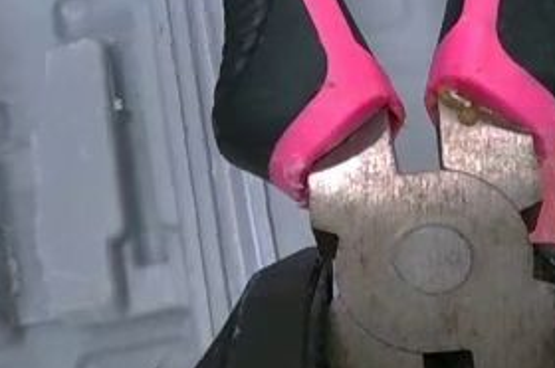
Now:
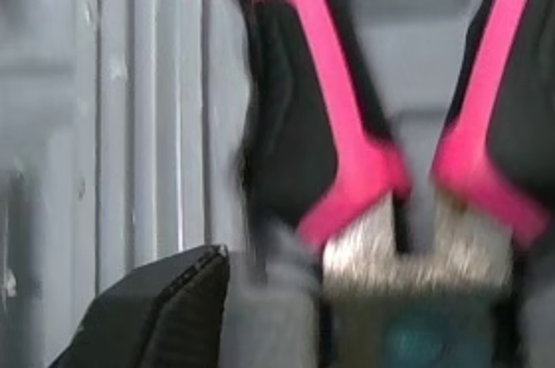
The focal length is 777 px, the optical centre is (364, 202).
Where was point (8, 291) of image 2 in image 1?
[114, 117]
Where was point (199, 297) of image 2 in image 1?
on the gripper
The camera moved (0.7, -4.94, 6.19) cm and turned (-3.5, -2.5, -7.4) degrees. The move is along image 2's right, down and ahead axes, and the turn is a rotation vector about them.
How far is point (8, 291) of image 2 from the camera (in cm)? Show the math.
In image 1: (114, 117)
Lens distortion: small
Corrected for the turn = (114, 117) rotated by (3.5, 2.5, 7.4) degrees = (165, 41)
Disparity in y = 41 - 291 = -250 px
Pixels from centre = 41 - 202 = -161 px
Depth = (focal length × move down - pixels from centre × move ahead) / disparity = (777 × (-4.94) - (-161) × 6.19) / (-250) = (-3838.38 - (-996.59)) / (-250) = -2841.79 / (-250) = 11.4 cm
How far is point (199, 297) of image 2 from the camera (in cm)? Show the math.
In image 1: it moves with the camera, so can't triangulate
Depth ≈ 9.9 cm
